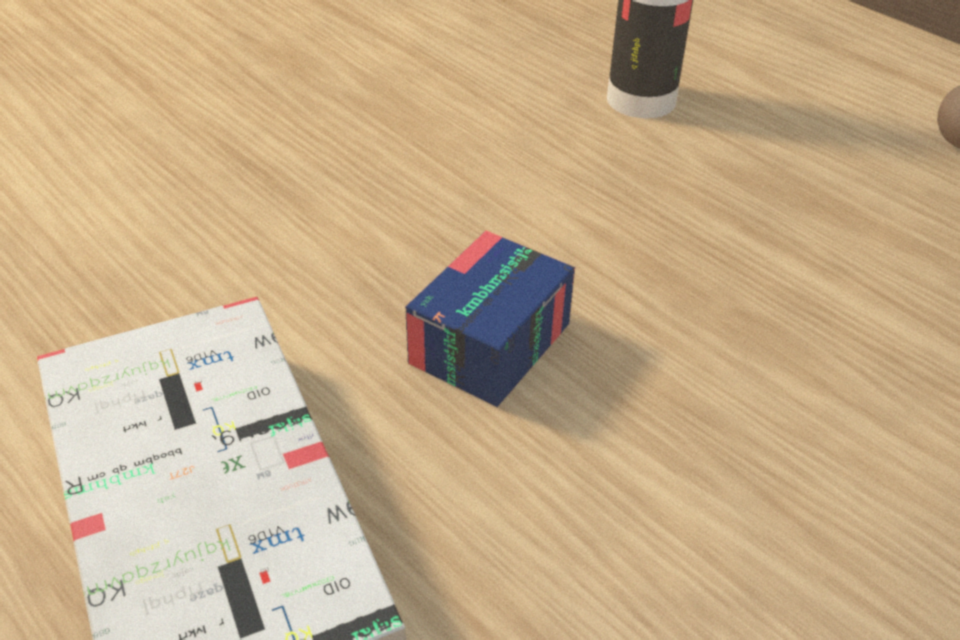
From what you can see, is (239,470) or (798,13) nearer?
(239,470)

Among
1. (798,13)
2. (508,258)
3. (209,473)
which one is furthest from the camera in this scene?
(798,13)

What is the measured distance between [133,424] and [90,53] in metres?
0.384

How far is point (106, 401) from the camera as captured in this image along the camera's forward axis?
408 millimetres

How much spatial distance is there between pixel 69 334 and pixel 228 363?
0.368 ft

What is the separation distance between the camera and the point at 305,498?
14.75 inches

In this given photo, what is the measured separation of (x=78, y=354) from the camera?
0.427 metres

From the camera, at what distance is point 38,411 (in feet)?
1.483

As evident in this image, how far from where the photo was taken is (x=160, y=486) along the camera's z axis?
37.8cm

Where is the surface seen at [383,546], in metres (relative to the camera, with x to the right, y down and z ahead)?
(-0.038, 0.090, 0.403)

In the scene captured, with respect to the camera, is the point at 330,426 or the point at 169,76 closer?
the point at 330,426

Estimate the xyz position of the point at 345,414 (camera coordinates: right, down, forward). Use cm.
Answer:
(-6.0, 4.2, 45.4)

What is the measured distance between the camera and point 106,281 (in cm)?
51.7

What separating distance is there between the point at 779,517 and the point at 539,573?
10.3 centimetres

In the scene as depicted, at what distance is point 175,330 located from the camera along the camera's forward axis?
1.439ft

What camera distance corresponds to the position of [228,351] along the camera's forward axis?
0.430m

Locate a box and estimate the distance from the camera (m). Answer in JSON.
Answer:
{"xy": [489, 316], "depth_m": 0.446}

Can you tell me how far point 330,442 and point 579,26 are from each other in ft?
1.345
